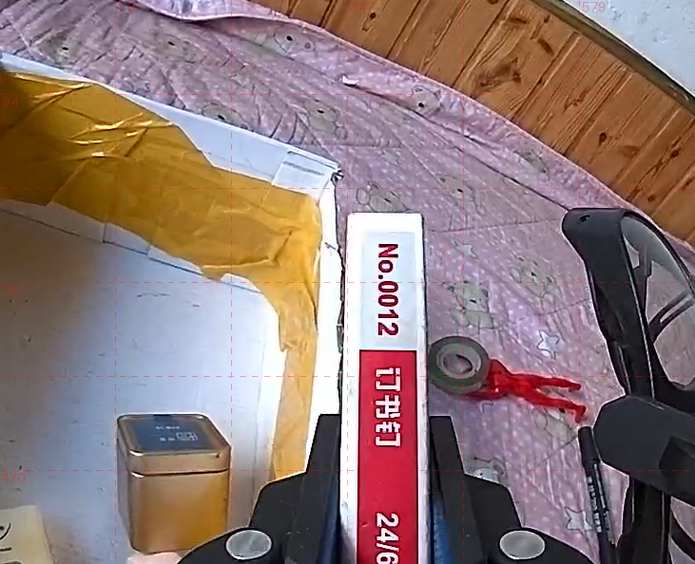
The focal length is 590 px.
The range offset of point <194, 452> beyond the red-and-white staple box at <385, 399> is 14.9 centimeters.
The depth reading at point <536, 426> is 44.9 centimeters.
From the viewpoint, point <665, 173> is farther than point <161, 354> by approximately 40.7 centimeters.
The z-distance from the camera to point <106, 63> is 49.6 centimeters.
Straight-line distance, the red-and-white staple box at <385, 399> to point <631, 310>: 9.7 centimeters.
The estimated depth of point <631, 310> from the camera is 15.6 centimeters.
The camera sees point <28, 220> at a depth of 35.8 centimeters.
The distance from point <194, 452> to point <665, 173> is 77.3 centimeters.
